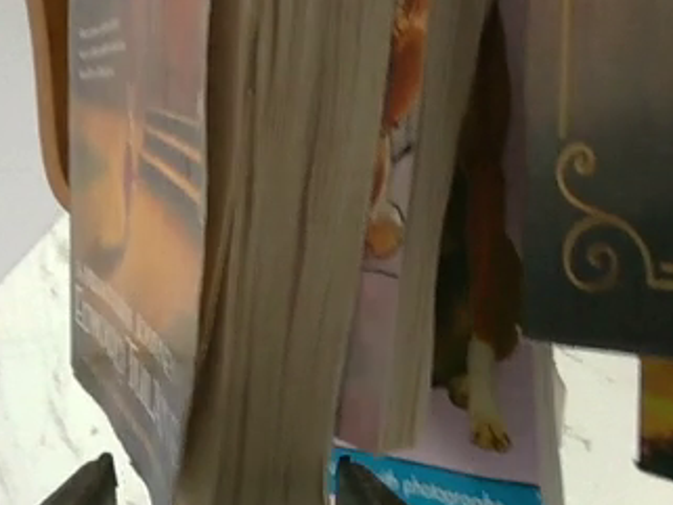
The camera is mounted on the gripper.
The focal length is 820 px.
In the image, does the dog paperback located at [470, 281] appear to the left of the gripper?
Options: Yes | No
No
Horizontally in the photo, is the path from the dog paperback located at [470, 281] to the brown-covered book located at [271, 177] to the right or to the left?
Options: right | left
left
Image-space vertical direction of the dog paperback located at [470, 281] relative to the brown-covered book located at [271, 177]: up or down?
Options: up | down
down
